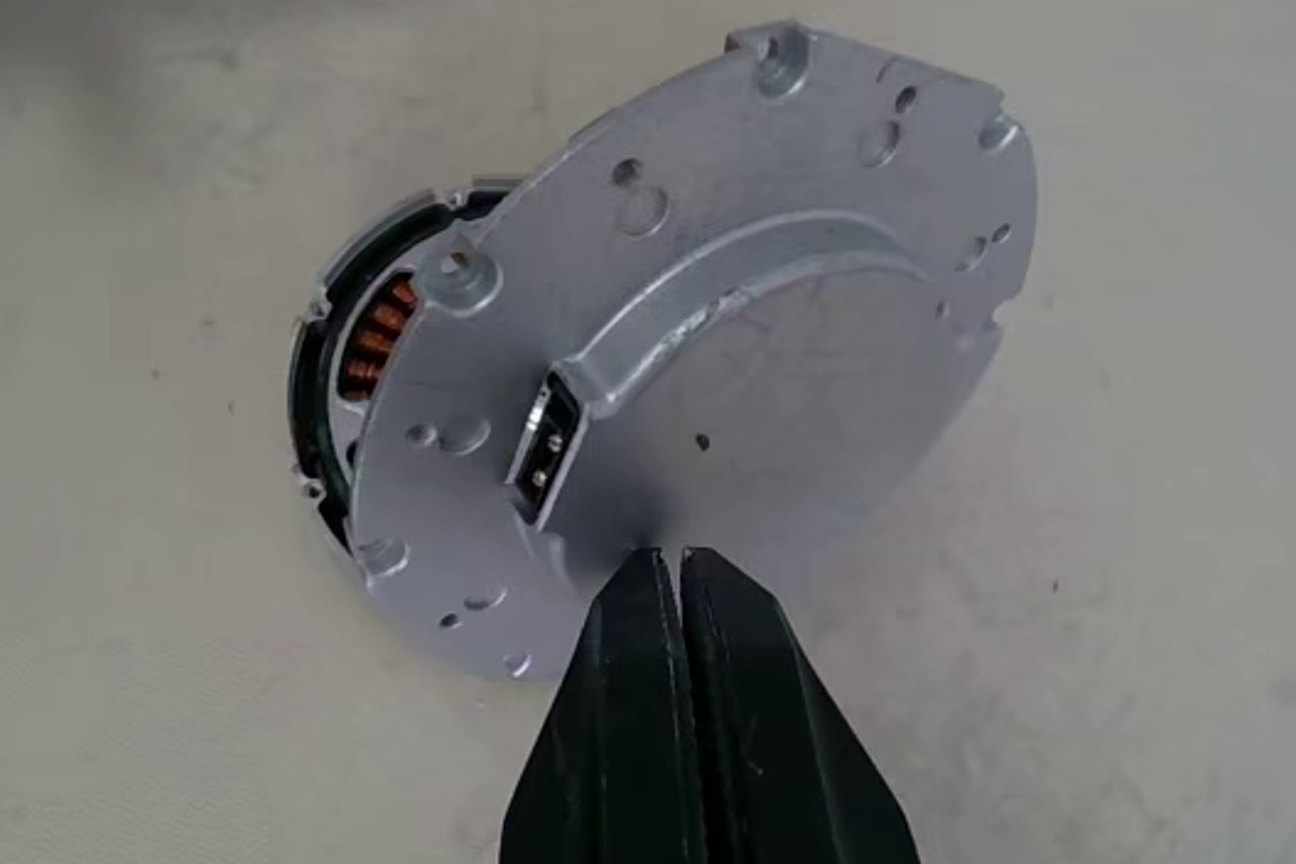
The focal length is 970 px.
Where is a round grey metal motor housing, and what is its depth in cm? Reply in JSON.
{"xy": [698, 335], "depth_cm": 9.2}
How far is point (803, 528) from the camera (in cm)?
11.7
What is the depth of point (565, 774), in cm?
6.9
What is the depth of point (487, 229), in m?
0.085
